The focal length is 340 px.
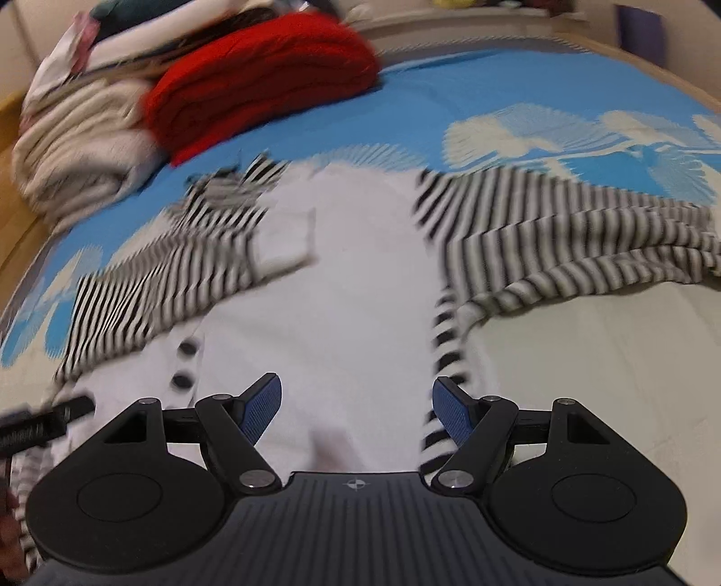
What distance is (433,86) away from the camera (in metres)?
0.607

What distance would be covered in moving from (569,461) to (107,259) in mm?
714

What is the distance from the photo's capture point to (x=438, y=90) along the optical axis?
58.6 cm

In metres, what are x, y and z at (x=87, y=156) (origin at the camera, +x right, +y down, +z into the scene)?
(-0.685, -0.367, 0.582)

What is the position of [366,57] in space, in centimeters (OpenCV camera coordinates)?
(1.5, -52.3, 58.4)

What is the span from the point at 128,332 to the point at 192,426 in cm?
34.5

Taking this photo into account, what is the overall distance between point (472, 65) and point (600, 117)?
1.288 ft

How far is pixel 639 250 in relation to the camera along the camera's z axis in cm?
22.2

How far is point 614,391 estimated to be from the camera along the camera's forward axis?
19.2cm

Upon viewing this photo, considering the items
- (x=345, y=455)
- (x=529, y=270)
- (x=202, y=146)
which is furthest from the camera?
(x=202, y=146)

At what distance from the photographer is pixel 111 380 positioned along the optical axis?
12.40 inches

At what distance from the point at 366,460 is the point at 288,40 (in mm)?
715

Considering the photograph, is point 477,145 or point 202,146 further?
point 202,146

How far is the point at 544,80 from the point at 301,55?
528mm

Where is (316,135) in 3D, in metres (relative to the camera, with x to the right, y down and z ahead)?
(-0.079, -0.303, 0.561)

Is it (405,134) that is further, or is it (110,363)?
(405,134)

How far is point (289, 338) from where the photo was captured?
0.257 metres

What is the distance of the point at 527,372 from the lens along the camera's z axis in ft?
0.732

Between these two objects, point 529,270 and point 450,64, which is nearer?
point 529,270

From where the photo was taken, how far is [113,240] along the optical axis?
1.831 ft

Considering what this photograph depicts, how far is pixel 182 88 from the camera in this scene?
544 millimetres

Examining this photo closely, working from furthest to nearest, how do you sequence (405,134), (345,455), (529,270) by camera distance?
(405,134) > (529,270) > (345,455)

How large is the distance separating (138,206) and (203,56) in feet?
1.189
